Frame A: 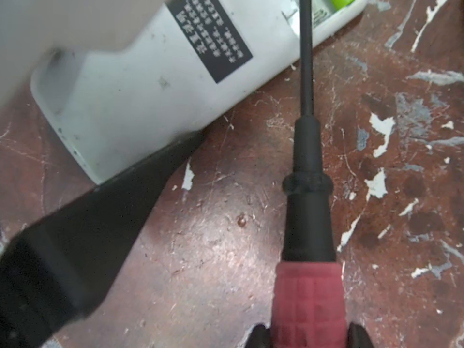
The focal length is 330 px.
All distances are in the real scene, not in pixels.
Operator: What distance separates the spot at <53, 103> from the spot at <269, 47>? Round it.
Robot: About 9 centimeters.
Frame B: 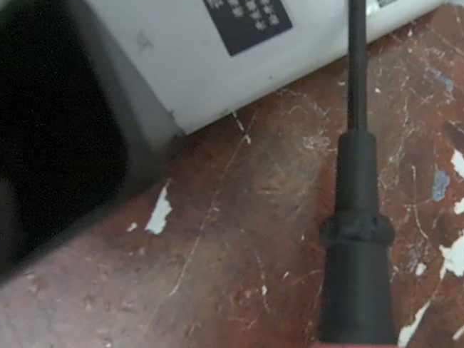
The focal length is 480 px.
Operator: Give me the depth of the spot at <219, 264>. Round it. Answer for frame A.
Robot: About 16 centimeters.
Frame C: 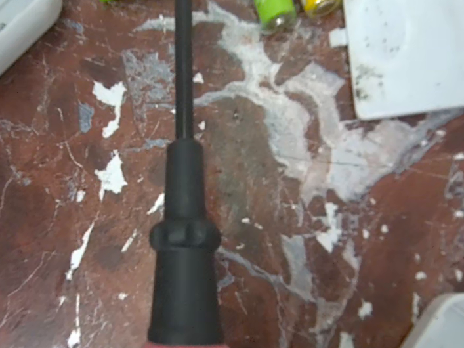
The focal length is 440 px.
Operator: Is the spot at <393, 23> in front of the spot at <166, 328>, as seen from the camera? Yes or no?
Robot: No.
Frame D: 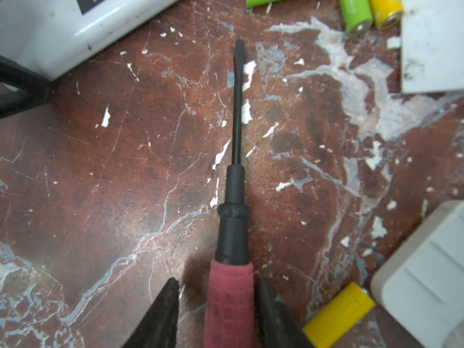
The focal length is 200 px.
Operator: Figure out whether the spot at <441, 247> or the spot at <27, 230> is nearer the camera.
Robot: The spot at <441, 247>.
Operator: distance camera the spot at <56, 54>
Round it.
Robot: About 10 centimeters.
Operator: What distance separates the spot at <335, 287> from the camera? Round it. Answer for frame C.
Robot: About 13 centimeters.
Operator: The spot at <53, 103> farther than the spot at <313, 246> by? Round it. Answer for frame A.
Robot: About 6 centimeters.
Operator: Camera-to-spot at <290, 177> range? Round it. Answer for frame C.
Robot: About 13 centimeters.
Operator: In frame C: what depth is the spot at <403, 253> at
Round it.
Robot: About 13 centimeters.
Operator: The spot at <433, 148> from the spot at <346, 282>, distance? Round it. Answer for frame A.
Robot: About 7 centimeters.
